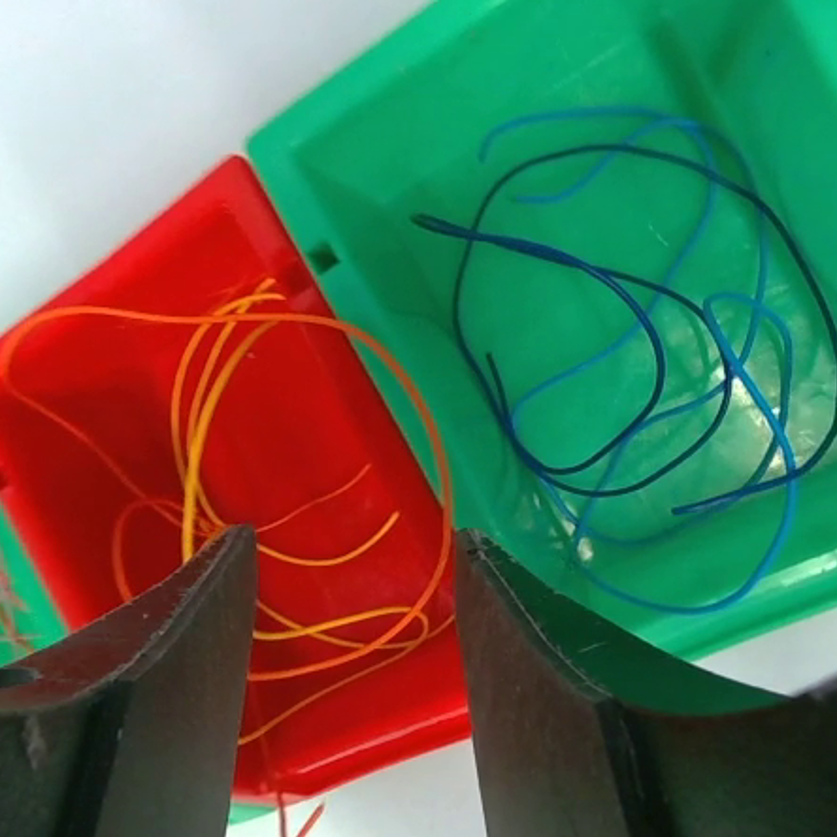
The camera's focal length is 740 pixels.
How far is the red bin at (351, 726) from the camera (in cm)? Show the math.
Physical size ≈ 17.7 cm
Edges: (90, 272), (370, 772)
Size in pixels = √((370 − 90)² + (772 − 272)²) = 573 px
Distance from the camera = focal length × physical size ÷ size in pixels = 740 × 17.7 ÷ 573 = 22.9 cm
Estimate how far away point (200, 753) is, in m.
0.095
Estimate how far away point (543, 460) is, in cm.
24.2
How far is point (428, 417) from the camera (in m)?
0.175
